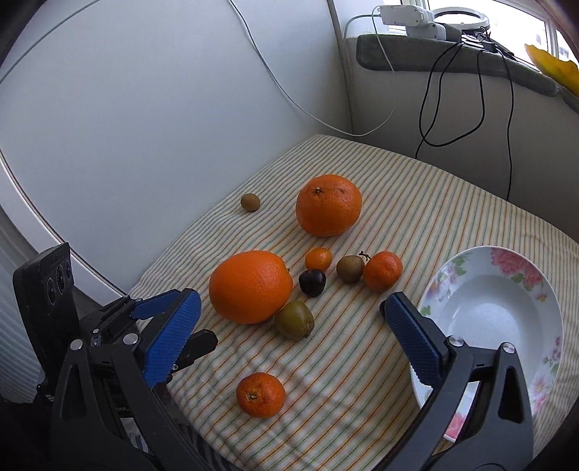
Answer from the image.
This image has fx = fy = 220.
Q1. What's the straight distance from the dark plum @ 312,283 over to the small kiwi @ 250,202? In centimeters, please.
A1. Roughly 16 centimeters.

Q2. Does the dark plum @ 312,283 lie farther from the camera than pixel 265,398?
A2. Yes.

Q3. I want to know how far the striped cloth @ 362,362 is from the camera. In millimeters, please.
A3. Roughly 151 millimeters.

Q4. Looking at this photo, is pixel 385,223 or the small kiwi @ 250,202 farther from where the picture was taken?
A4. The small kiwi @ 250,202.

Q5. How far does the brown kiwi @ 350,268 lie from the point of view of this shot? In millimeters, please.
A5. Roughly 200 millimeters.

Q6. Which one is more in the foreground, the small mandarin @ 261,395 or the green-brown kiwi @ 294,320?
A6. The small mandarin.

